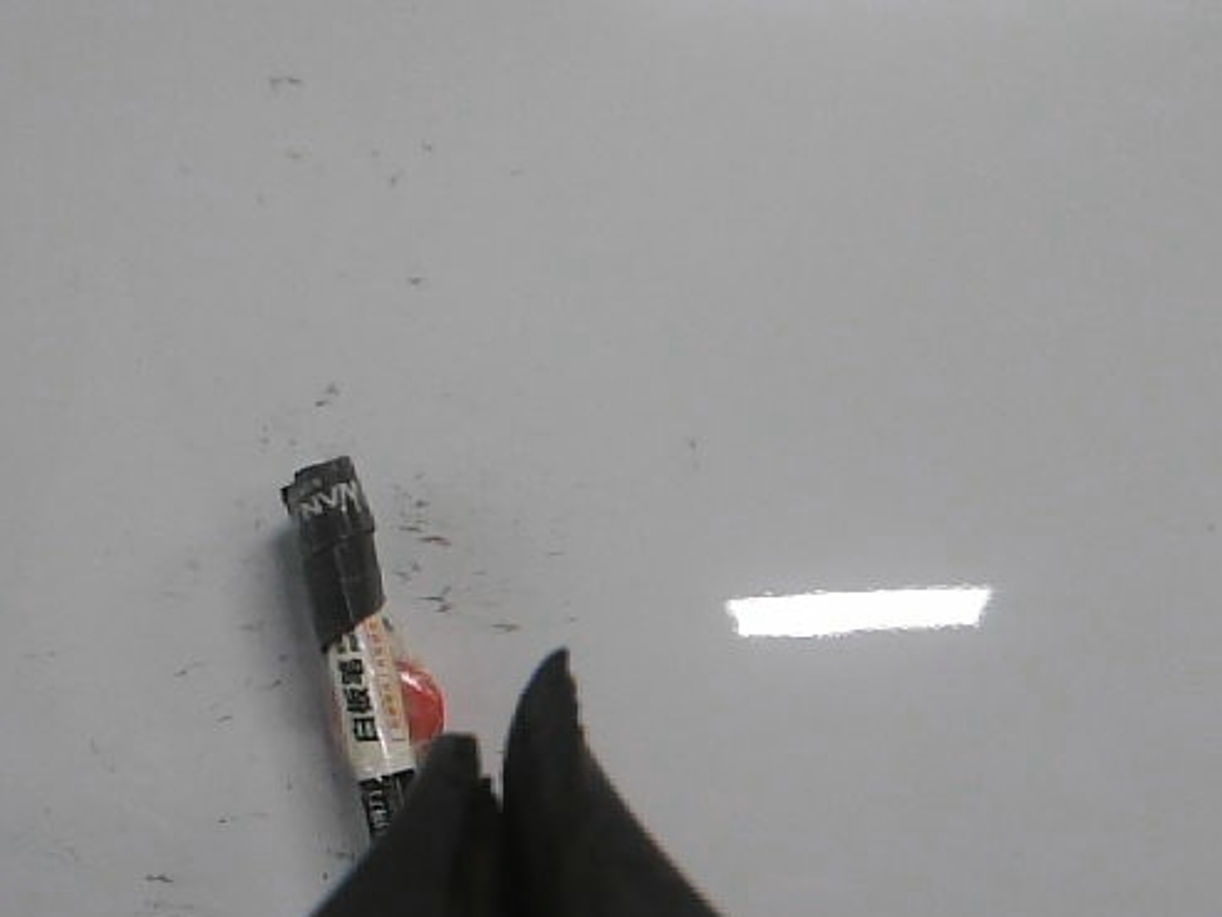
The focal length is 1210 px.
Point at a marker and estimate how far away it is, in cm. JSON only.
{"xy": [325, 501], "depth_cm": 30.5}
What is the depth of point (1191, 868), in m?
0.323
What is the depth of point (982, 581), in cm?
33.2
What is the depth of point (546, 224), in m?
0.345
